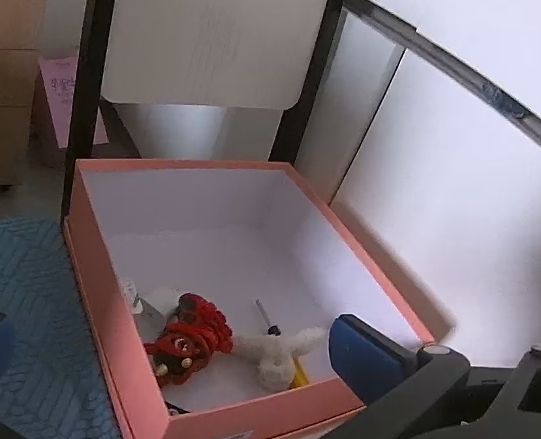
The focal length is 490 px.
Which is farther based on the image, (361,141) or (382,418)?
(361,141)

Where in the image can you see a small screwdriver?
[273,329]

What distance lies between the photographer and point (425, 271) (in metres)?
0.594

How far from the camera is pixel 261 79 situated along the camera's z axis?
2.065ft

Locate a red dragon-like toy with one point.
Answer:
[191, 337]

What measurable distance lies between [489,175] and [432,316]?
192 mm

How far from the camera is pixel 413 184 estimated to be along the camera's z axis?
595 millimetres

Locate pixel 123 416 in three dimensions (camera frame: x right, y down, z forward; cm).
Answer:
(-12.5, 17.8, 39.7)

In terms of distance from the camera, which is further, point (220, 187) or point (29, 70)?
point (29, 70)

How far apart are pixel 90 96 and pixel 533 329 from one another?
559 millimetres

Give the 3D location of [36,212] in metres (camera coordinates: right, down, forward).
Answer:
(-0.592, -0.017, 1.144)

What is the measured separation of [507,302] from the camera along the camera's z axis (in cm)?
50.5

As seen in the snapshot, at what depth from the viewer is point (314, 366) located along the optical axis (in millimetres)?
547

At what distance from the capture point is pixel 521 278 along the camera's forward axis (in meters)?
0.490

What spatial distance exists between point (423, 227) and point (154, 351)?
1.160 feet

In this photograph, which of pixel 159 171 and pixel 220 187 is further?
pixel 220 187

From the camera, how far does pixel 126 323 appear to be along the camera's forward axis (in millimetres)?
379

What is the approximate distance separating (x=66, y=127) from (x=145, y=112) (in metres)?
0.230

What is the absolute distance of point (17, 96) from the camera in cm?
98.2
